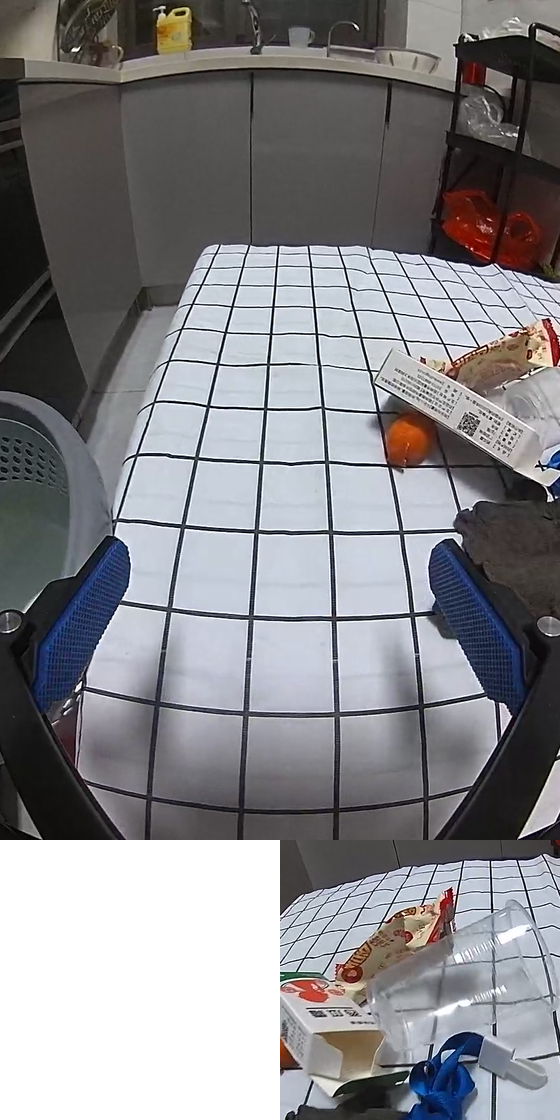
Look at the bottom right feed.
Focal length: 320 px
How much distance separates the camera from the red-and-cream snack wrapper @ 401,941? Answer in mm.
Roughly 210mm
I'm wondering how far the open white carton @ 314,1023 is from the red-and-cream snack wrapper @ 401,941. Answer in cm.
Roughly 8.1cm
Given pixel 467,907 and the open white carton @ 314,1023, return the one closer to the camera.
The open white carton @ 314,1023
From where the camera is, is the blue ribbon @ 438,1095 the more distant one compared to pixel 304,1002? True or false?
False
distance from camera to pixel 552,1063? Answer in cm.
Roughly 15.9cm
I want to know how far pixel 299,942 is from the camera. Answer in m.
Roughly 0.367m
